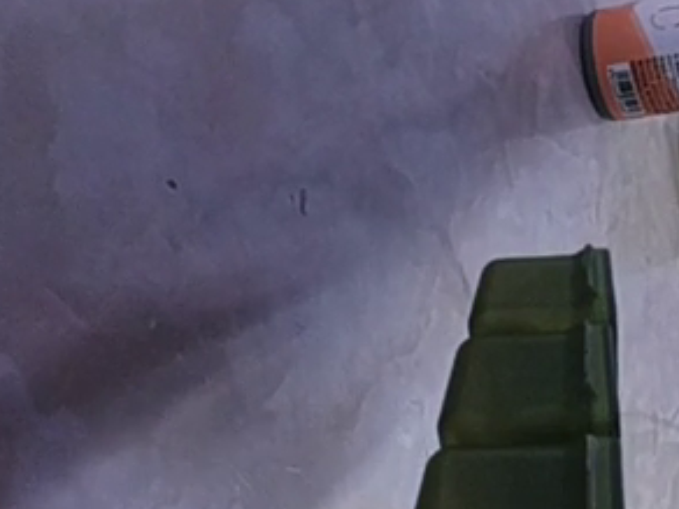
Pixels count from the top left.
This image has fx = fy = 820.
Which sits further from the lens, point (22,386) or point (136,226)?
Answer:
I'd go with point (136,226).
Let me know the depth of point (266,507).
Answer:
About 15.7 cm from the camera.
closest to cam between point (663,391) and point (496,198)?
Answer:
It looks like point (496,198) is nearer.
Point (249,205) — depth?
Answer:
Roughly 16.4 cm from the viewpoint.
